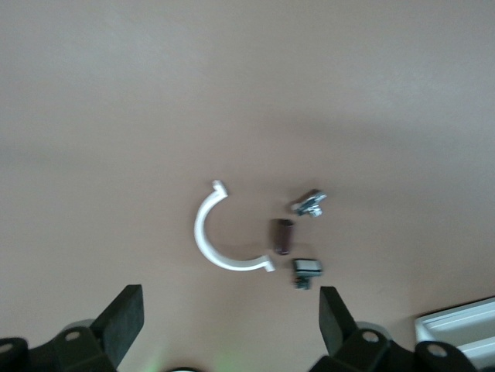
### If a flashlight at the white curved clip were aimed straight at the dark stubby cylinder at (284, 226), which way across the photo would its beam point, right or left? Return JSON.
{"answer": "right"}

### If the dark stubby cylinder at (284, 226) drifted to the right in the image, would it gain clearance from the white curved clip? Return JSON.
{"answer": "yes"}

